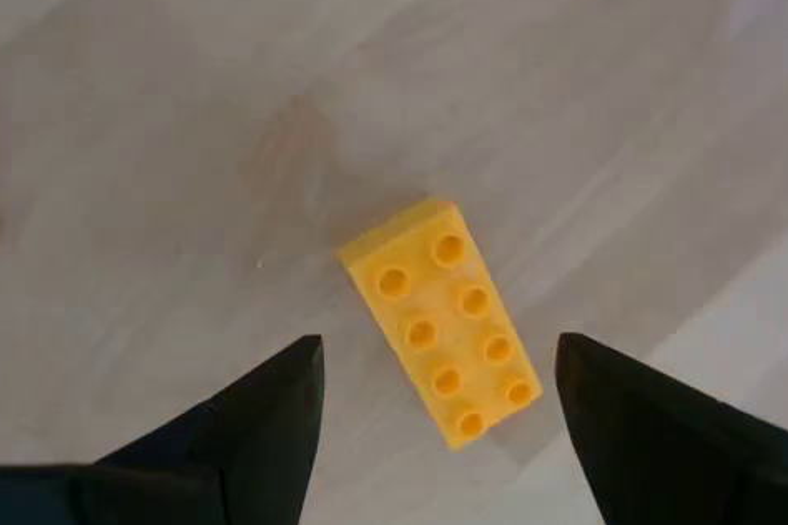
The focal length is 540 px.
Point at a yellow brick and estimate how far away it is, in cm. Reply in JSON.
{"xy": [444, 321], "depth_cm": 13.7}
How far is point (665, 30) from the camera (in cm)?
15.9
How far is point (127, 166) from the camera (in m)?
0.13
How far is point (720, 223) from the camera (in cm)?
18.3
